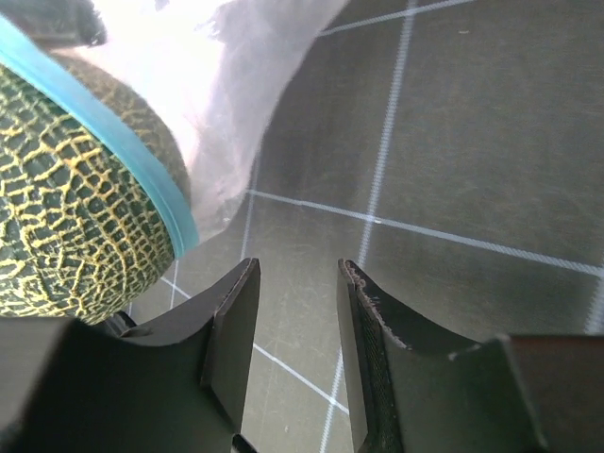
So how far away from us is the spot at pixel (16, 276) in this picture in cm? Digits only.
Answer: 11.9
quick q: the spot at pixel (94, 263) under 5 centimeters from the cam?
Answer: no
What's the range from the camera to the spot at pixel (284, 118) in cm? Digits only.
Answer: 25.6
